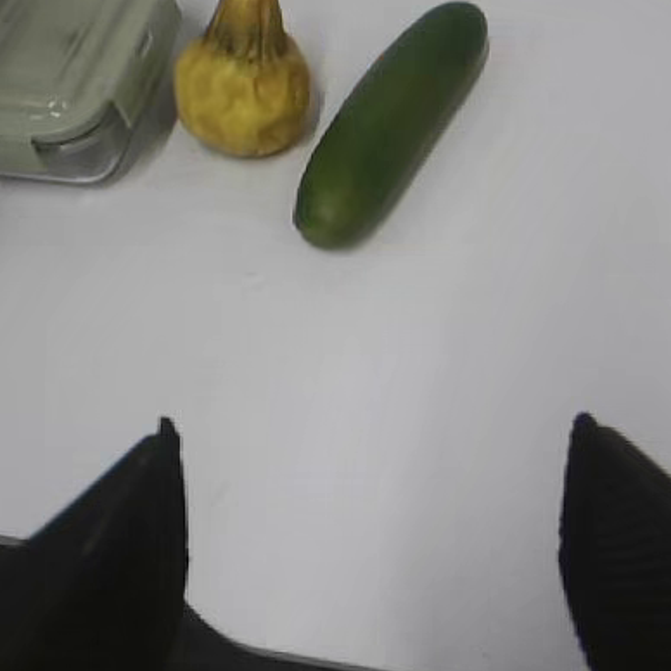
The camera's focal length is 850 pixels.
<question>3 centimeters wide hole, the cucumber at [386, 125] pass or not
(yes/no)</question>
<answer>No.</answer>
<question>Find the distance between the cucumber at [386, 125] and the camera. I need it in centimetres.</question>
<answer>41.0 centimeters.</answer>
